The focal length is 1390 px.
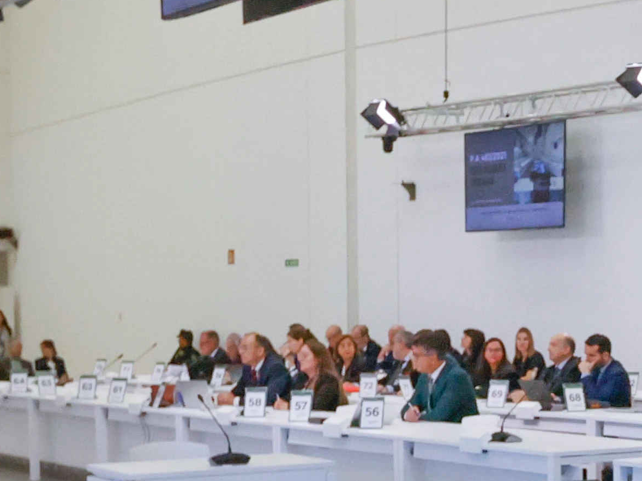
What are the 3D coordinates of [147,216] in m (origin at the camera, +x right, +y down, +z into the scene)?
(-1.98, -0.25, 17.08)

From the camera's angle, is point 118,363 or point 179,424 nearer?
point 179,424

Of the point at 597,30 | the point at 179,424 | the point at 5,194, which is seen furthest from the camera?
the point at 5,194

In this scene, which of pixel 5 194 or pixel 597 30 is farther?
pixel 5 194

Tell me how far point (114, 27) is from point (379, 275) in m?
5.67

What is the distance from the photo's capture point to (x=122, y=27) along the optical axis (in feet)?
57.7

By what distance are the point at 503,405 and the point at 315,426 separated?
6.30 ft

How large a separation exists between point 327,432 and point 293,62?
7467 mm

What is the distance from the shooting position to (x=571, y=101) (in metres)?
11.7

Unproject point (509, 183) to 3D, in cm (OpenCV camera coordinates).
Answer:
(163, -50, 1210)

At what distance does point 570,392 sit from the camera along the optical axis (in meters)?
9.01

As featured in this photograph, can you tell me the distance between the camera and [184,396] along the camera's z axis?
9883mm

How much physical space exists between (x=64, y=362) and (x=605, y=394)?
9184 millimetres

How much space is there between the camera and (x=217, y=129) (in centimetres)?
1588

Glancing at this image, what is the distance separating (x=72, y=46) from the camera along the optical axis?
18646 millimetres

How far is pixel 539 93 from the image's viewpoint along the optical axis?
11.7 m

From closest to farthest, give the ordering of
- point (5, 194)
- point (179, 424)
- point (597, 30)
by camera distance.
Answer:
1. point (179, 424)
2. point (597, 30)
3. point (5, 194)

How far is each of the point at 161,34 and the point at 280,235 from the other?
10.8ft

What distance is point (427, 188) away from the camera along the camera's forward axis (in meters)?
13.3

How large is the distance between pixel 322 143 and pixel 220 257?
7.03ft

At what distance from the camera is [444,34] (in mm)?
13137

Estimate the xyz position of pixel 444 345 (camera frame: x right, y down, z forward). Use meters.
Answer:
(0.76, 0.65, 8.59)
